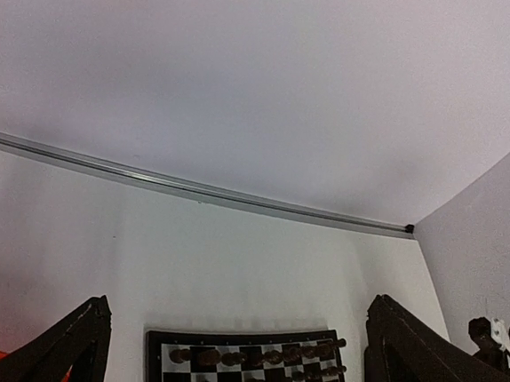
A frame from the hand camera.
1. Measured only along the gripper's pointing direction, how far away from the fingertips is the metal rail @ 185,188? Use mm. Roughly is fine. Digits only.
347
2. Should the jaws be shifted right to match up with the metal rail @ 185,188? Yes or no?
No.
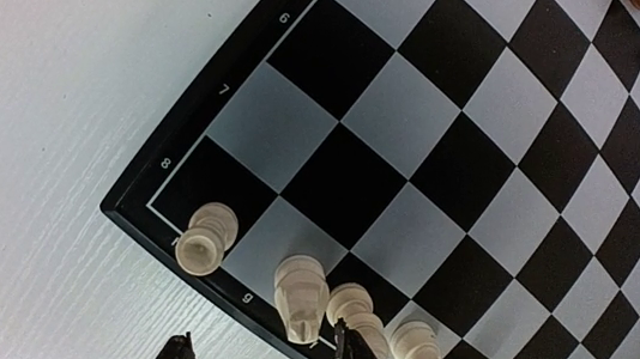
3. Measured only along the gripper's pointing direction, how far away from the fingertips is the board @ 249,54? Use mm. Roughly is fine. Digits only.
73
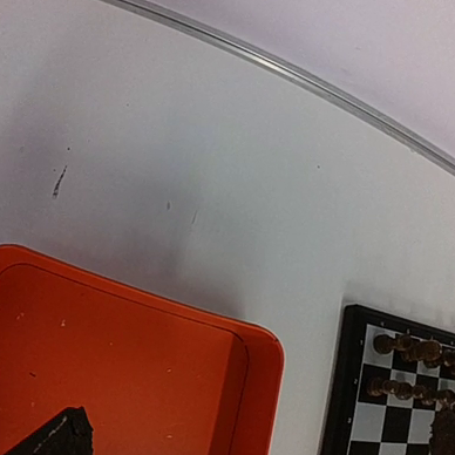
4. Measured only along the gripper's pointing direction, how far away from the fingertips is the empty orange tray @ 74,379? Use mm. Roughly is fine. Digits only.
99
